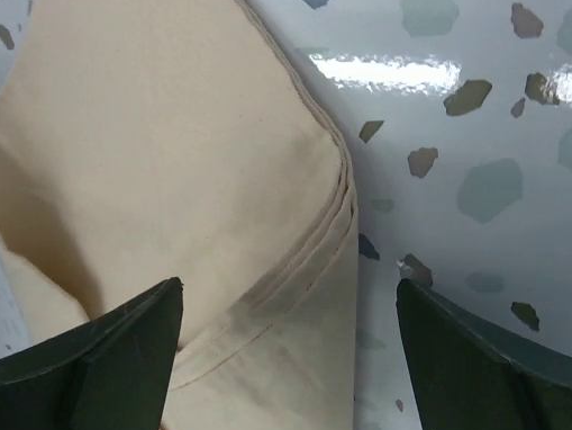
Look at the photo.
estimated depth of the surface at <70, 238>: 0.288m
camera range to the surface at <79, 313>: 0.276m
camera depth of the surface at <45, 202>: 0.292m
